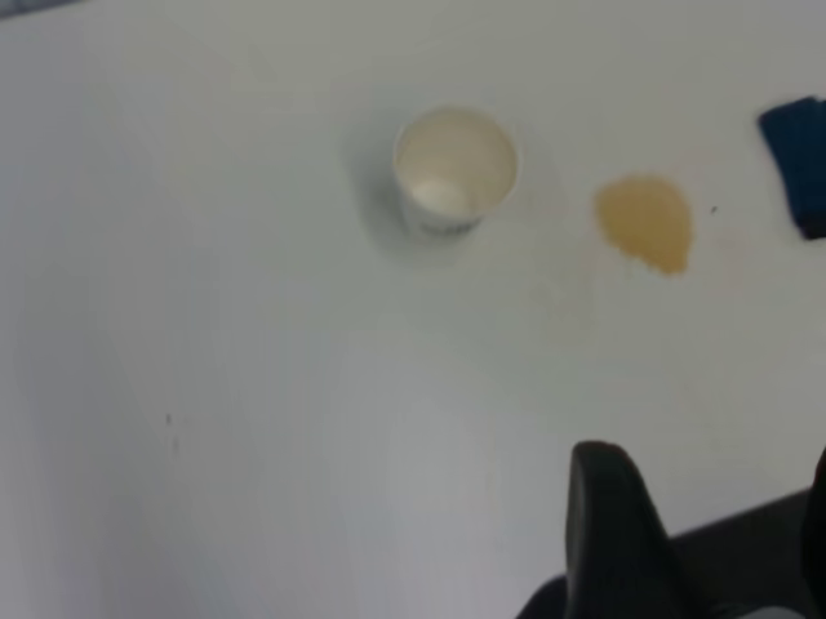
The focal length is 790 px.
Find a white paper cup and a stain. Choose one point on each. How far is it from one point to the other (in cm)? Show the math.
White paper cup: at (454, 157), depth ≈ 66.3 cm
Stain: at (643, 213), depth ≈ 68.1 cm
Offset across the image ≈ 16.8 cm
Depth offset = 68.1 − 66.3 = 1.8 cm
Distance = √(offset across the image² + depth offset²) = √(16.8² + 1.8²) = 16.9 cm
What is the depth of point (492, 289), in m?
0.654
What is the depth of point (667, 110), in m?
0.706
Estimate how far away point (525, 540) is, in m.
0.610
